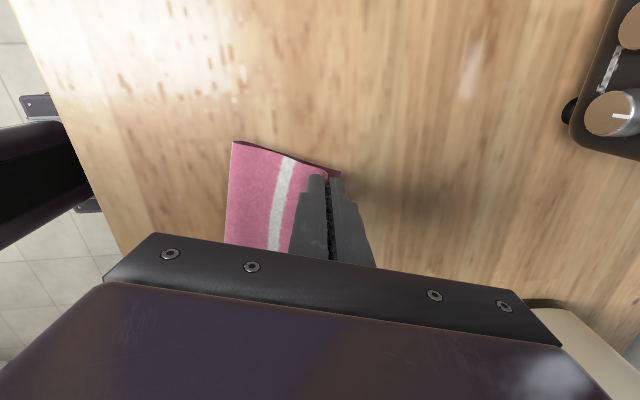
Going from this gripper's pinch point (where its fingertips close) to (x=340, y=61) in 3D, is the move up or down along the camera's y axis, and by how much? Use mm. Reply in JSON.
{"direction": "up", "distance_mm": 92}

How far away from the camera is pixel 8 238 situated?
605mm

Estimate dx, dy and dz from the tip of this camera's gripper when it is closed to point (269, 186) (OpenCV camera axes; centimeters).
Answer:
(-4.3, -0.5, 2.0)

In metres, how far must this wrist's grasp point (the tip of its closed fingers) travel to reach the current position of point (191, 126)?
0.110

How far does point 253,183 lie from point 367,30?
0.136 metres

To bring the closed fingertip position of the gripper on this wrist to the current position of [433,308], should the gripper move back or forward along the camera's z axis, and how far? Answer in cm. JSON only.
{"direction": "back", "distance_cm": 11.9}

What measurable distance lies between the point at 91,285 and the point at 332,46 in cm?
176.7

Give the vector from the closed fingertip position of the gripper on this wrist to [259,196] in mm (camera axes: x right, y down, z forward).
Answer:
(-52, 3, 23)

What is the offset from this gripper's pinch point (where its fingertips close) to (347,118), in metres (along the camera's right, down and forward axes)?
(0.019, -0.057, 0.014)

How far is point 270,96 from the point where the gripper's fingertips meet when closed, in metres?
0.079

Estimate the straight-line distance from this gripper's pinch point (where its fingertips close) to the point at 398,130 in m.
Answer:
0.081

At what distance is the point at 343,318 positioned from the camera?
0.057m

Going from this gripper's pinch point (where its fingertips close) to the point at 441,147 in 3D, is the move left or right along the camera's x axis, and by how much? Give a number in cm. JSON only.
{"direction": "right", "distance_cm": 9.9}

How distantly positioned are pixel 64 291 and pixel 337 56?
1.879 m

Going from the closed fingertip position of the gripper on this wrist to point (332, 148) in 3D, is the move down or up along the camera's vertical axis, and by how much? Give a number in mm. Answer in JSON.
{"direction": "up", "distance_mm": 36}

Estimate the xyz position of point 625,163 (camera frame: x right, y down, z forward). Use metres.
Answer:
(0.281, -0.034, 0.237)

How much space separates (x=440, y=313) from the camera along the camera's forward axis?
0.215ft

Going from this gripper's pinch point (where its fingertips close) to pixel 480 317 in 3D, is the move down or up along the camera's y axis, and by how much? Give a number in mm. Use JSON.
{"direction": "down", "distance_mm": 37}

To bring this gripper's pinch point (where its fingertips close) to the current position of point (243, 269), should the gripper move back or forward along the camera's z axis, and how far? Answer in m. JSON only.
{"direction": "back", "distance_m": 0.120}

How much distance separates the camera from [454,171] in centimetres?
22.6
